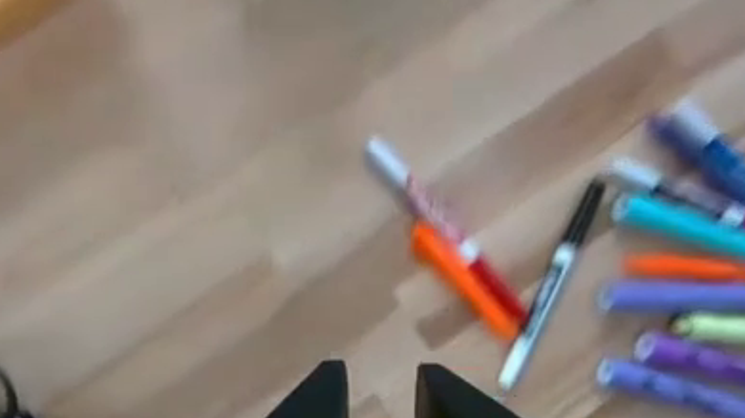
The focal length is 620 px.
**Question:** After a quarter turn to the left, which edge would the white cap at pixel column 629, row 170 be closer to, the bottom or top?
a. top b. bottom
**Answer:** a.

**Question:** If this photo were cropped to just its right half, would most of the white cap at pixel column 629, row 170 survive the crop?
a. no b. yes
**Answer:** b.

